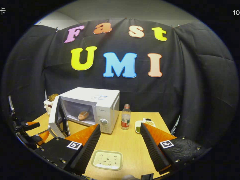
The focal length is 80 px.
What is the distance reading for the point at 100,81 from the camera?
80.7 centimetres

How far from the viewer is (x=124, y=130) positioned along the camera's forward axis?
48.9 cm

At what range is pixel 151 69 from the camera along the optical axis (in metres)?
0.752

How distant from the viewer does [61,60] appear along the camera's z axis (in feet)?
2.409

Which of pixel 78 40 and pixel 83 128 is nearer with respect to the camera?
pixel 83 128

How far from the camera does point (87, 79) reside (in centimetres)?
80.4

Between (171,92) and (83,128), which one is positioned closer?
(83,128)

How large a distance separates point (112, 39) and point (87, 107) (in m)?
0.809

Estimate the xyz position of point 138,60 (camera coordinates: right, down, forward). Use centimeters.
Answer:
(18.5, -33.4, 74.5)

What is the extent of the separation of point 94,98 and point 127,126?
0.300 meters

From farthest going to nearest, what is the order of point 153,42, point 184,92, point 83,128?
point 153,42 > point 184,92 > point 83,128

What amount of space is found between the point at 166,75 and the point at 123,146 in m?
0.825

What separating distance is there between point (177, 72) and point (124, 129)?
82.1 cm

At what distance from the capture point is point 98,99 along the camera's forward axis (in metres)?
0.444

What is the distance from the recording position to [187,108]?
1.745ft

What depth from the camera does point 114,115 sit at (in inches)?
19.22

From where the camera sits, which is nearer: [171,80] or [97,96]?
[97,96]

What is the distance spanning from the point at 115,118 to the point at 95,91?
271 mm

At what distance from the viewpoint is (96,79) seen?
80.2 cm

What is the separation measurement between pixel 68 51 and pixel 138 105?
43.81 inches

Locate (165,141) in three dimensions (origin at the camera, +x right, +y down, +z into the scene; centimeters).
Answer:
(5.4, 6.9, 6.4)

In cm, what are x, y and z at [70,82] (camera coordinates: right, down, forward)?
(-58.4, -10.2, 81.0)

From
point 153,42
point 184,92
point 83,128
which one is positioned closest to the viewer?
point 83,128
